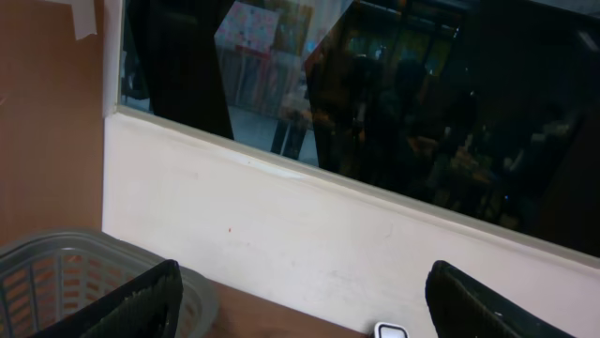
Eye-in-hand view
I need to know which of pixel (129, 155) and pixel (7, 87) is farther from the camera.
Answer:
Pixel (129, 155).
At what distance from the camera does pixel (96, 222) appear?
Answer:
76.5 centimeters.
Estimate the camera's range to pixel (196, 238).
Answer:
77.2 centimeters.
Which object has the greater depth, pixel (512, 107) or pixel (94, 186)?
Answer:
Pixel (94, 186).
Is pixel (562, 13) at less than 100 centimeters from the camera?
Answer:
Yes.
Give the 3D distance separating pixel (512, 107) and pixel (96, 222).
Answer:
98.8 centimeters.
Find the distance between pixel (129, 155) and pixel (94, 186).
Answer:
11.7 centimeters.
